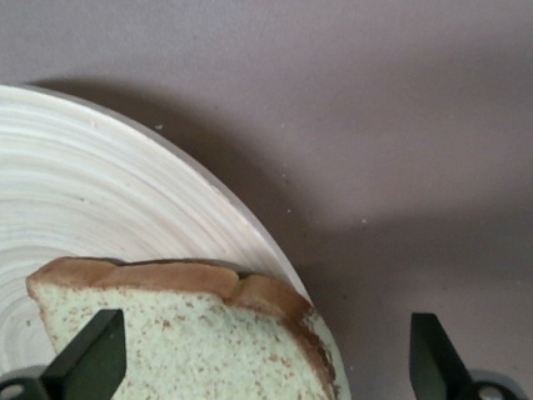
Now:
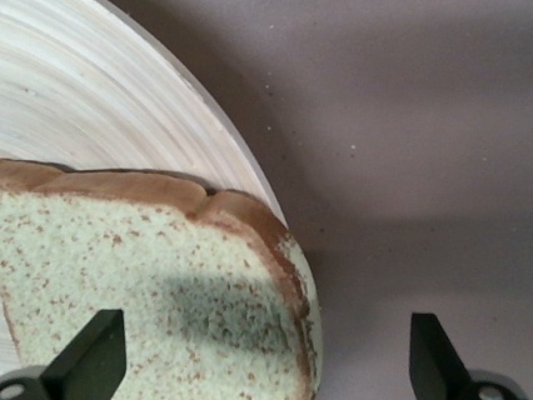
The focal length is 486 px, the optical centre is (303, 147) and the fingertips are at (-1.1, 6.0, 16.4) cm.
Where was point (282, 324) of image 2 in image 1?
[312, 389]
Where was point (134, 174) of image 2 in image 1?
[176, 264]
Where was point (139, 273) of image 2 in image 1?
[187, 352]
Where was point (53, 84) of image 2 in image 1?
[104, 193]
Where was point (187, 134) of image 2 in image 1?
[217, 228]
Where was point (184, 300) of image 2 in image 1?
[227, 374]
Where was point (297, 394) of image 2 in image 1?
out of view
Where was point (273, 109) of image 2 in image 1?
[290, 194]
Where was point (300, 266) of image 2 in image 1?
[324, 337]
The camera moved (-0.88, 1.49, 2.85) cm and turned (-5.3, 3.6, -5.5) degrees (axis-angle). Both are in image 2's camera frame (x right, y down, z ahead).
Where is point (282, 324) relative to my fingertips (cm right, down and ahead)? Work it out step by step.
Match in image 1: (312, 389)
Lens distortion: small
With the camera's turn undone = (312, 389) rotated by (5.3, -3.6, 5.5) degrees = (261, 334)
Parallax in x = 261 − 282 = -21 px
Pixels from centre = 261 − 303 = -42 px
Depth = (focal length × move right − pixels from centre × move ahead) ÷ parallax = (486 × (-0.88) − (-42) × 2.85) ÷ (-21) = (-427.68 − (-119.7)) ÷ (-21) = -307.98 ÷ (-21) = 14.7 cm
Right of the camera = (x − centre x) × depth ÷ focal length = (282 − 303) × 14.7 ÷ 486 = -0.6 cm
Down from the camera = (y − centre y) × depth ÷ focal length = (324 − 147) × 14.7 ÷ 486 = 5.4 cm
From the fingertips = (right, down, depth) − fingertips = (-0.6, 5.4, 14.7) − (-1.1, 6.0, 16.4) = (0.5, -0.6, -1.7) cm
Between the fingers? yes
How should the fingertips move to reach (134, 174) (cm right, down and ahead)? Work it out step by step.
Match in image 1: (176, 264)
Lens distortion: small
With the camera's turn undone = (176, 264) rotated by (5.3, -3.6, 5.5) degrees = (137, 205)
Parallax in y = 205 − 174 = 31 px
Pixels from centre = 205 − 147 = 58 px
Depth = (focal length × move down − pixels from centre × move ahead) ÷ parallax = (486 × 1.49 − 58 × 2.85) ÷ 31 = (724.14 − 165.3) ÷ 31 = 558.84 ÷ 31 = 18.0 cm
Right of the camera = (x − centre x) × depth ÷ focal length = (134 − 303) × 18.0 ÷ 486 = -6.3 cm
Down from the camera = (y − centre y) × depth ÷ focal length = (174 − 147) × 18.0 ÷ 486 = 1.0 cm
From the fingertips = (right, down, depth) − fingertips = (-6.3, 1.0, 18.0) − (-1.1, 6.0, 16.4) = (-5.2, -5.0, 1.6) cm
Between the fingers? no
